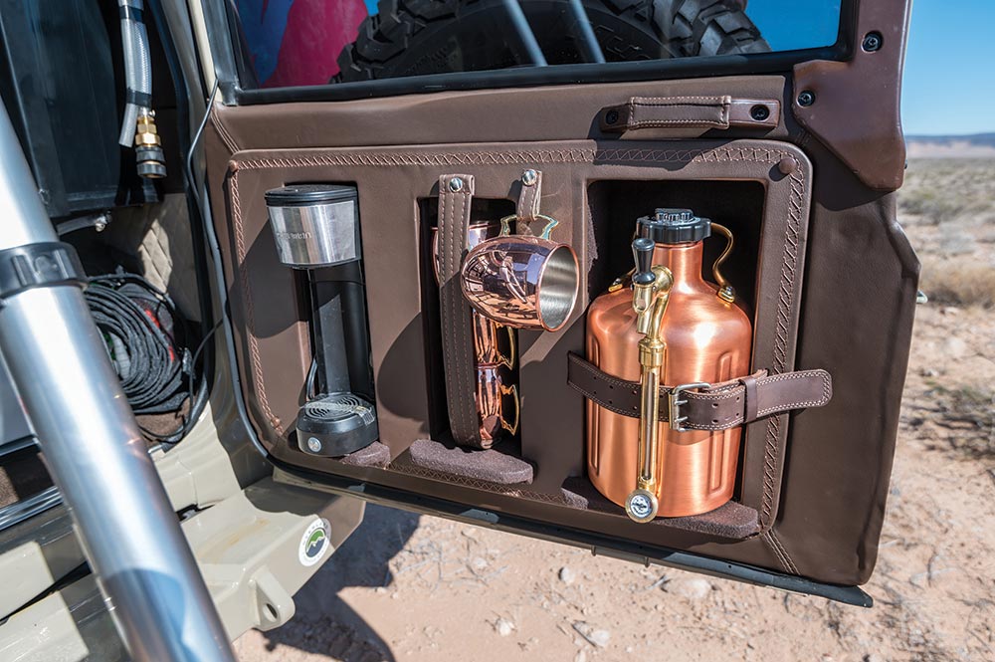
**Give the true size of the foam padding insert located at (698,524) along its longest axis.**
7.3 inches

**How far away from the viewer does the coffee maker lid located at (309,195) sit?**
33.4 inches

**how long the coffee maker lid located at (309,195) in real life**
3.6 inches

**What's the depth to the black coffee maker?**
37.9 inches

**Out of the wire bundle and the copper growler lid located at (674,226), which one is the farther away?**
the wire bundle

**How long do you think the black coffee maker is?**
11.6 inches

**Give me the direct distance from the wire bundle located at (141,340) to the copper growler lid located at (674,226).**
29.2 inches

